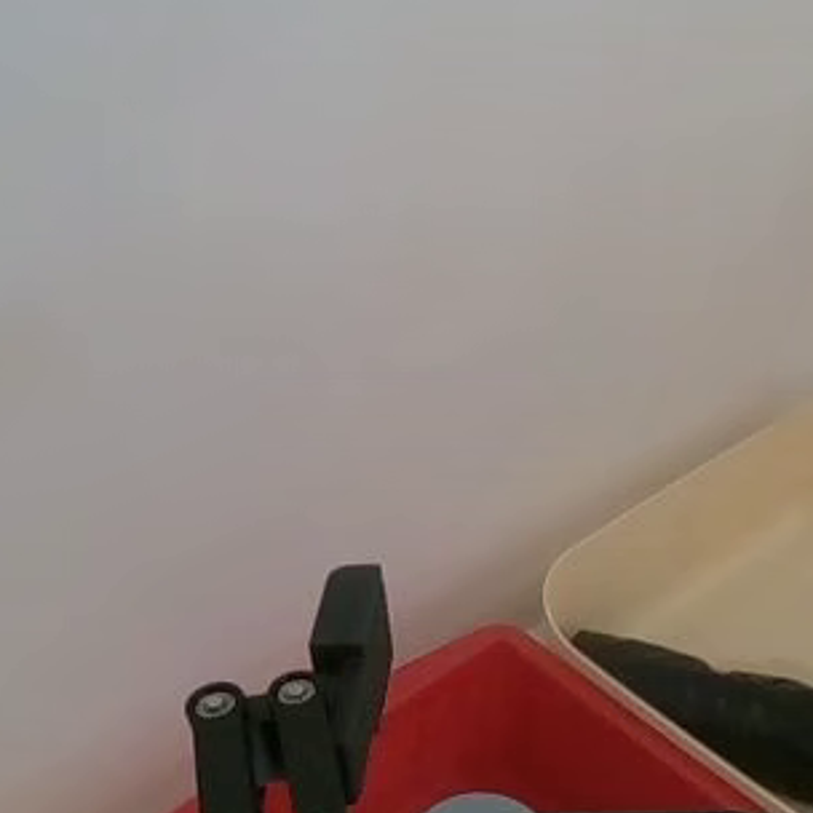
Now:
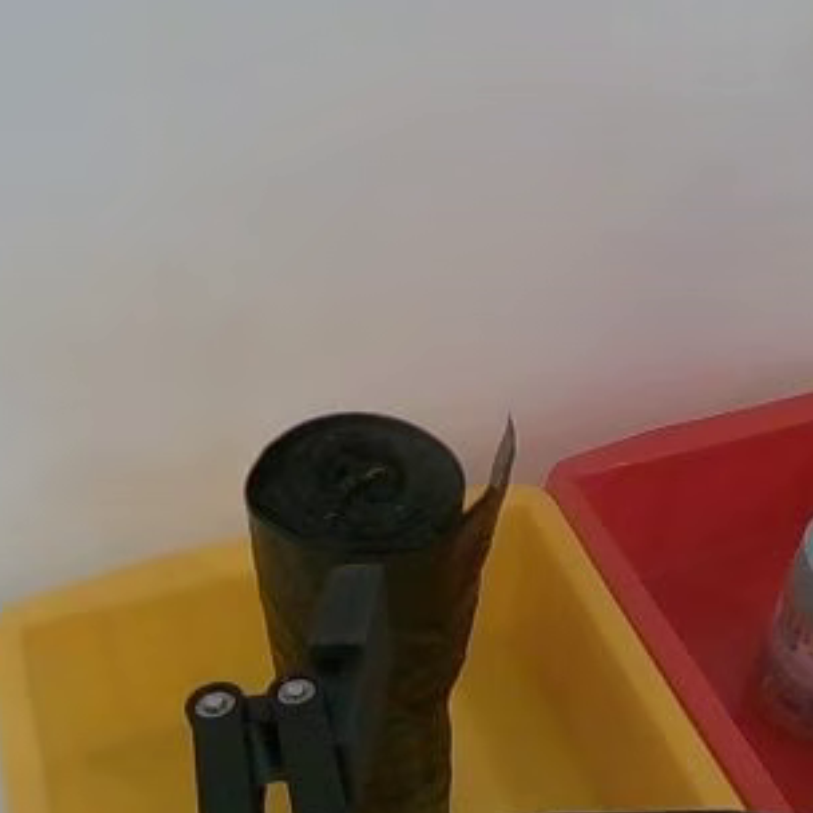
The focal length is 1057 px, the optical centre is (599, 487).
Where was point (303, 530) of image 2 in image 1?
out of view
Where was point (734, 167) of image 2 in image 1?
[251, 483]
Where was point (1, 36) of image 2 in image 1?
out of view
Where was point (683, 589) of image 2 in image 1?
out of view
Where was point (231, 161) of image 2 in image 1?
out of view
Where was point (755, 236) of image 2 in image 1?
[298, 535]
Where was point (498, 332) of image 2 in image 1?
[27, 721]
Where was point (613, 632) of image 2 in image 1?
out of view
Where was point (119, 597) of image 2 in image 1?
out of view
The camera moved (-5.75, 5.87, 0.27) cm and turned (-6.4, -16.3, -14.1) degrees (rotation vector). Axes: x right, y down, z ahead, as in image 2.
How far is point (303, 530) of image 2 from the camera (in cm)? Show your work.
Same point in image 1: out of view, so can't triangulate
Depth by eye ≈ 22.7 cm
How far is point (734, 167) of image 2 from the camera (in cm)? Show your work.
Same point in image 1: (251, 483)
Lens distortion: small
Without the rotation = (251, 483) rotated by (6.4, 16.3, 14.1) degrees = (584, 322)
Parallax in y = 322 − 167 = 155 px
Pixels from centre = 322 − 487 = -165 px
Depth = (focal length × move down − pixels from centre × move ahead) / parallax = (1057 × 5.87 − (-165) × 0.27) / 155 = (6204.59 − (-44.55)) / 155 = 6249.14 / 155 = 40.3 cm
